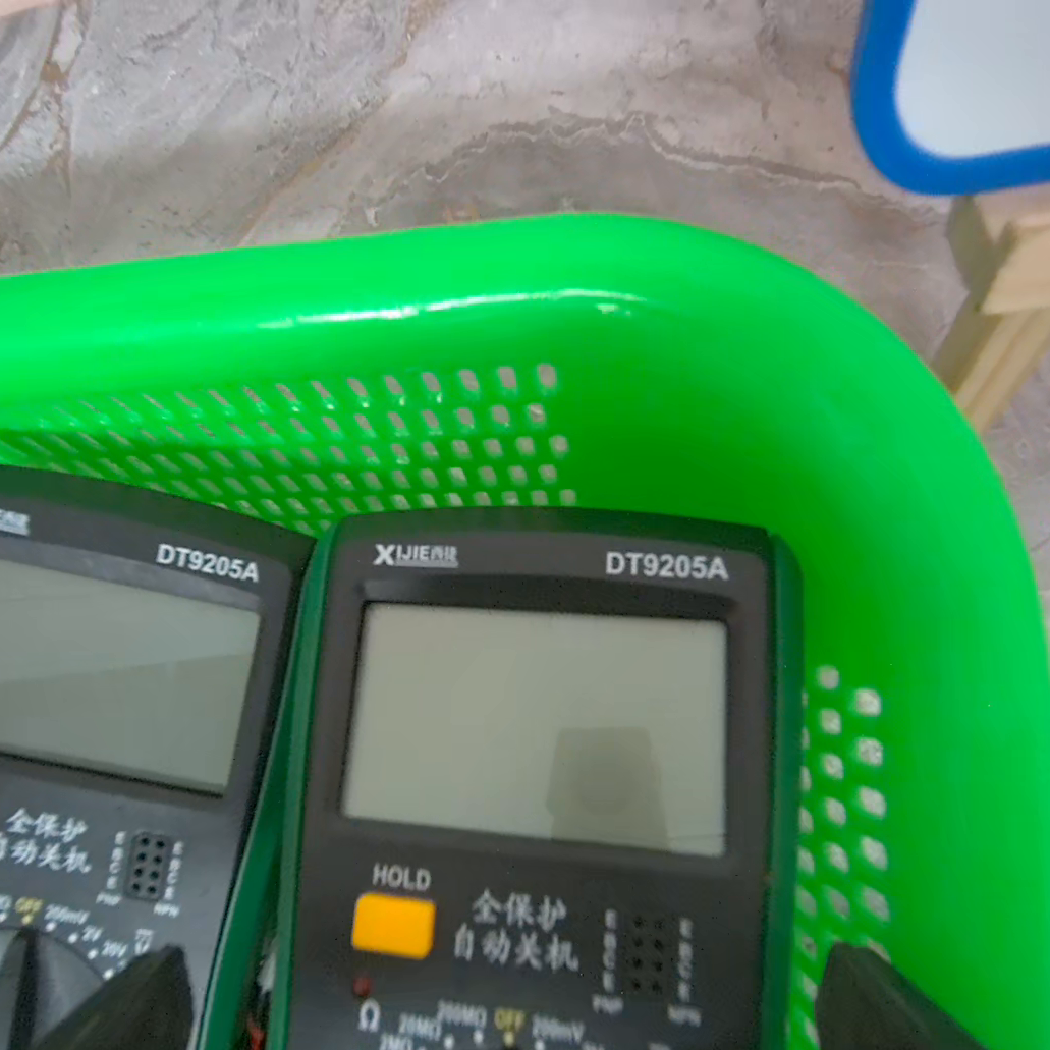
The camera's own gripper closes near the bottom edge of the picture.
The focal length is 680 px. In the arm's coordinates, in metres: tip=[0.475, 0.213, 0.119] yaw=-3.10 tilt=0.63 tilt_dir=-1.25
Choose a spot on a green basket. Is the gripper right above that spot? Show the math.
Green basket: pixel (613, 363)
Spot straight below the gripper: (528, 963)
Offset right in the image ≈ 0.014 m
Offset up in the image ≈ 0.094 m
Image right, in the arm's axes = (cos(yaw), sin(yaw)) = (cos(-3.10), sin(-3.10)) = (-0.999, -0.042)
Image up, in the arm's axes = (-sin(yaw), cos(yaw)) = (0.042, -0.999)
Move = offset right × image right + offset up × image up = 0.014 × (-0.999, -0.042) + 0.094 × (0.042, -0.999) = (-0.010, -0.094) m
New position = tip + move = (0.475, 0.213) + (-0.010, -0.094) = (0.465, 0.119) m
Length of the move = √((-0.010)² + (-0.094)²) = 0.095 m
Lined up (within 0.02 m)? 0.095 ≥ 0.02, so no
